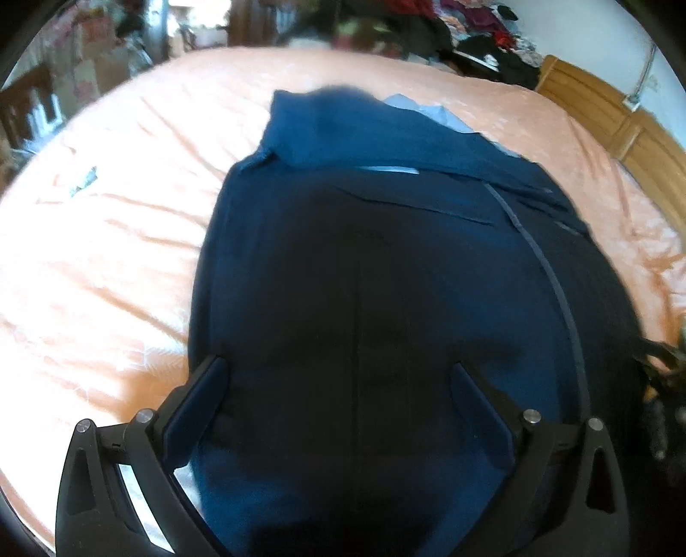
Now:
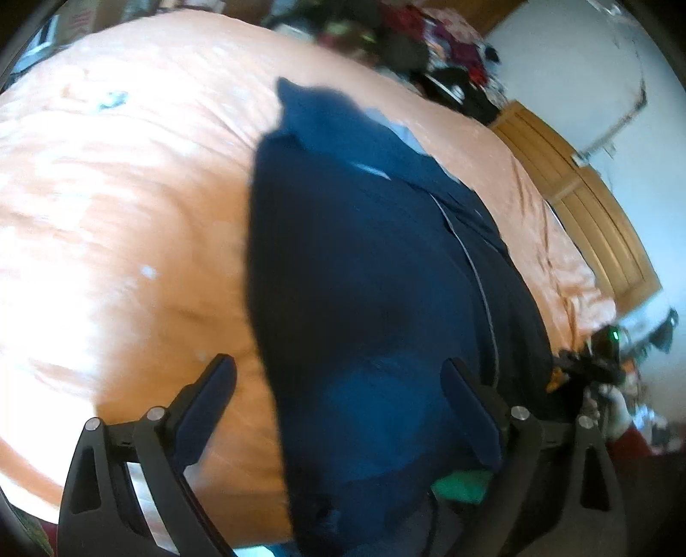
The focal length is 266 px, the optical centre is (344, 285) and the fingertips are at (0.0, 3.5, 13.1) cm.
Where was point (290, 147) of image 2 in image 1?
[268, 171]
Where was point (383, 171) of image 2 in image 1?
[411, 166]
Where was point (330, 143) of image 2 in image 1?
[333, 148]
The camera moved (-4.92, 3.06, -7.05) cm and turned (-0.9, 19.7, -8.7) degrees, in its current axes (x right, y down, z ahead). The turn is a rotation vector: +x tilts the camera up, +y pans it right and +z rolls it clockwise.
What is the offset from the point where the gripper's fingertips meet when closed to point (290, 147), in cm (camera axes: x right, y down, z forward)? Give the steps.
Match in image 1: (268, 171)
Lens distortion: noticeable, but triangulation still works here
Without the rotation = (268, 171) rotated by (0.9, -19.7, 8.7) degrees = (176, 126)
Parallax in x = 176 - 290 = -114 px
Pixels from centre = 176 - 344 = -168 px
Depth = (focal length * move right - pixels from centre * move ahead) / parallax = (266 * (-4.92) - (-168) * (-7.05)) / (-114) = (-1308.72 - 1184.4) / (-114) = -2493.12 / (-114) = 21.9 cm
Right of the camera ≈ -5.0 cm
Down from the camera ≈ -12.8 cm
Offset = (right, down, depth) - fingertips = (-5.0, -12.8, 21.9) - (0.0, 3.5, 13.1) = (-5.0, -16.3, 8.8) cm
Would closing now pinch that exact spot? no
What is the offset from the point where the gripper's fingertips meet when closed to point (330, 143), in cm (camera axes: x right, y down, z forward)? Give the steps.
Match in image 1: (333, 148)
Lens distortion: noticeable, but triangulation still works here
Without the rotation = (333, 148) rotated by (0.9, -19.7, 8.7) degrees = (260, 126)
Parallax in x = 260 - 330 = -70 px
Pixels from centre = 260 - 344 = -84 px
Depth = (focal length * move right - pixels from centre * move ahead) / parallax = (266 * (-4.92) - (-84) * (-7.05)) / (-70) = (-1308.72 - 592.2) / (-70) = -1900.92 / (-70) = 27.2 cm
Right of the camera ≈ -1.5 cm
Down from the camera ≈ -16.2 cm
Offset = (right, down, depth) - fingertips = (-1.5, -16.2, 27.2) - (0.0, 3.5, 13.1) = (-1.5, -19.7, 14.1) cm
Would closing now pinch that exact spot? no
